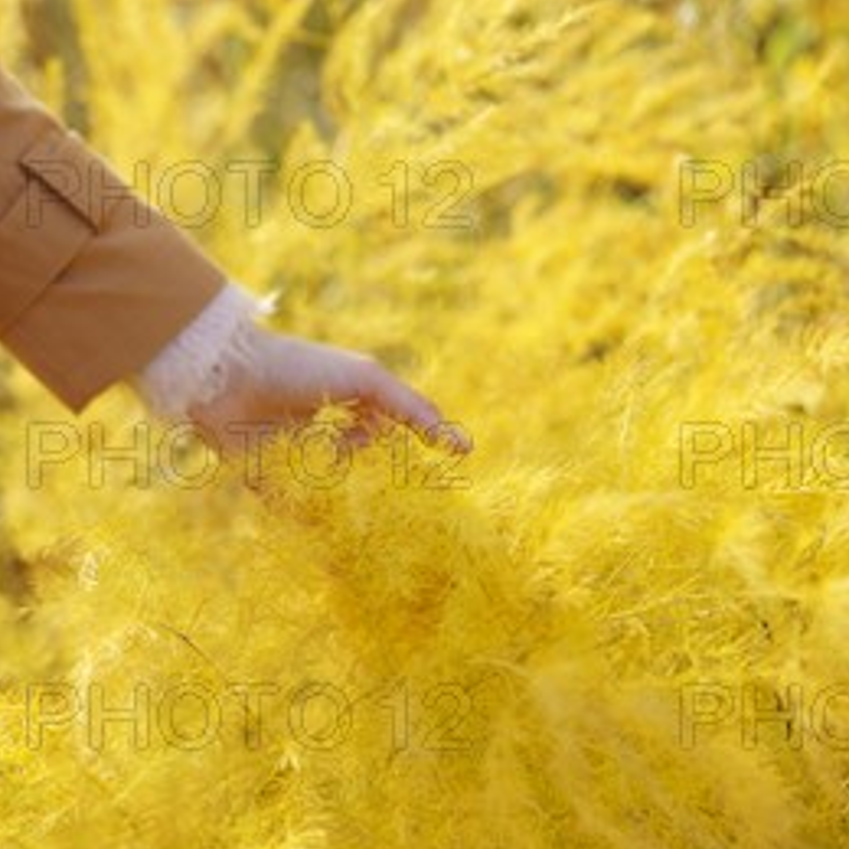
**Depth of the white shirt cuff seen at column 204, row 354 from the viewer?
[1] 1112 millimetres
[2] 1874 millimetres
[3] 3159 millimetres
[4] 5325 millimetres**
[1]

